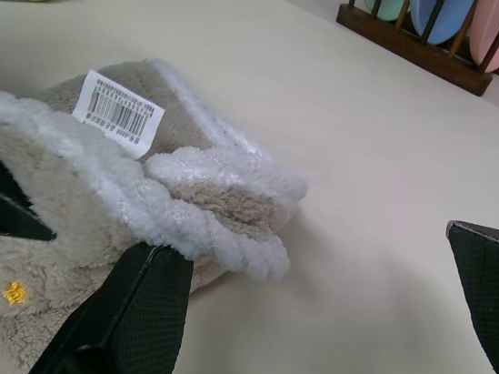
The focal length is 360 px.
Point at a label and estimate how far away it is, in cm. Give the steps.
Pixel: (119, 108)
Opposite edges: (80, 94), (154, 135)
Apparent size = √((154 − 80)² + (135 − 94)²) = 85 px
Physical size ≈ 2.7 cm
Depth = focal length × physical size / apparent size = 360 × 2.7 / 85 = 11.4 cm
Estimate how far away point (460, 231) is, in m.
0.097
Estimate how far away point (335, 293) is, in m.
0.149
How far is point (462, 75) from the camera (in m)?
0.359
